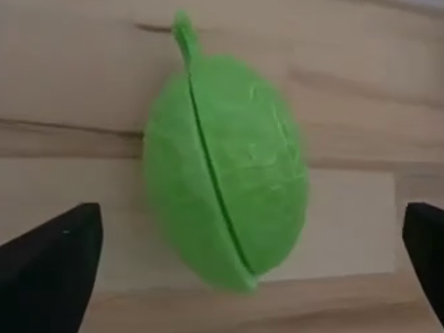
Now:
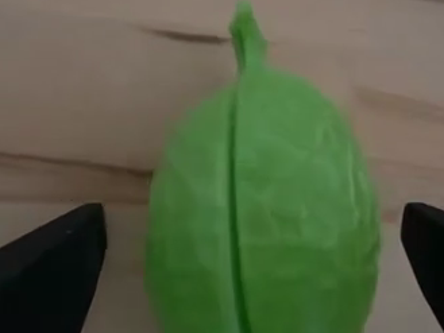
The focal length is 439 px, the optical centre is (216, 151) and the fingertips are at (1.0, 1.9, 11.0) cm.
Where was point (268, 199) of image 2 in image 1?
[228, 145]
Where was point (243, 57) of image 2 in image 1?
[186, 49]
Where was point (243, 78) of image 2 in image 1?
[190, 64]
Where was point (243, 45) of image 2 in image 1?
[185, 40]
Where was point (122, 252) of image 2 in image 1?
[119, 195]
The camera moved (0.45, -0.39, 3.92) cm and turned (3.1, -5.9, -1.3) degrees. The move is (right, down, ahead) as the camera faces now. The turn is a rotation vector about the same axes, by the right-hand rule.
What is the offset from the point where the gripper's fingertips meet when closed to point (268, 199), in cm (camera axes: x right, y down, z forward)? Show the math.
Match in image 1: (228, 145)
Lens distortion: small
Corrected for the turn = (228, 145) rotated by (-3.1, 5.9, 1.3) degrees = (273, 170)
Shift in y = 170 - 199 = -29 px
Pixels from centre = 170 - 151 = 19 px
Depth = (focal length * move down - pixels from centre * move ahead) / shift = (439 * (-0.39) - 19 * 3.92) / (-29) = (-171.21 - 74.48) / (-29) = -245.69 / (-29) = 8.5 cm
Right of the camera = (x - centre x) * depth / focal length = (268 - 216) * 8.5 / 439 = 1.0 cm
Down from the camera = (y - centre y) * depth / focal length = (199 - 151) * 8.5 / 439 = 0.9 cm
From the fingertips = (right, down, depth) - fingertips = (1.0, 0.9, 8.5) - (1.0, 1.9, 11.0) = (0.0, -1.0, -2.5) cm
Between the fingers? maybe
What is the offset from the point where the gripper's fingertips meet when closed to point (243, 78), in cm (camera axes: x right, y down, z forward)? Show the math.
Match in image 1: (190, 64)
Lens distortion: too large to triangulate
Depth by eye ≈ 9.1 cm
Right of the camera = (x - centre x) * depth / focal length = (243 - 216) * 9.1 / 439 = 0.6 cm
Down from the camera = (y - centre y) * depth / focal length = (78 - 151) * 9.1 / 439 = -1.5 cm
From the fingertips = (right, down, depth) - fingertips = (0.6, -1.5, 9.1) - (1.0, 1.9, 11.0) = (-0.4, -3.4, -1.9) cm
Between the fingers? no
